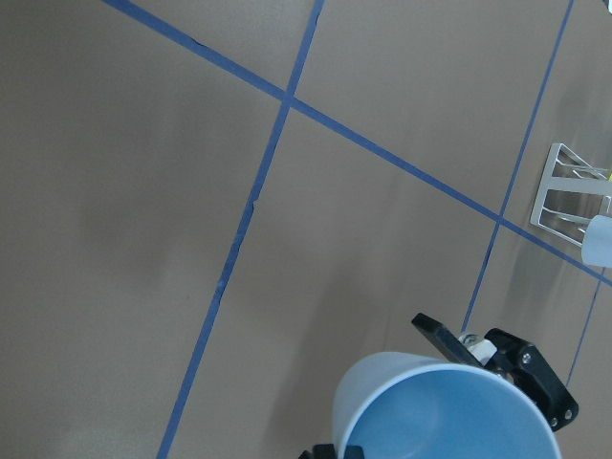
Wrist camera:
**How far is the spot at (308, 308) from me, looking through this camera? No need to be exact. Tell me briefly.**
Roughly 477 mm.

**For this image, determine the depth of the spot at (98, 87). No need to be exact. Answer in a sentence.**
It's 330 mm away.

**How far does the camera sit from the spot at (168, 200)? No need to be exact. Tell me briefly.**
Estimated at 373 mm.

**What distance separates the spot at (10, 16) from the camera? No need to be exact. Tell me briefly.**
Depth: 293 mm.

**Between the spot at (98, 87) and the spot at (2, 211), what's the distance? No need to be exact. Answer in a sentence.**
It's about 112 mm.

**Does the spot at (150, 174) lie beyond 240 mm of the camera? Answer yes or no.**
Yes

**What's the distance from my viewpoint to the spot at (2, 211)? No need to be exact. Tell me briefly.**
Approximately 309 mm.

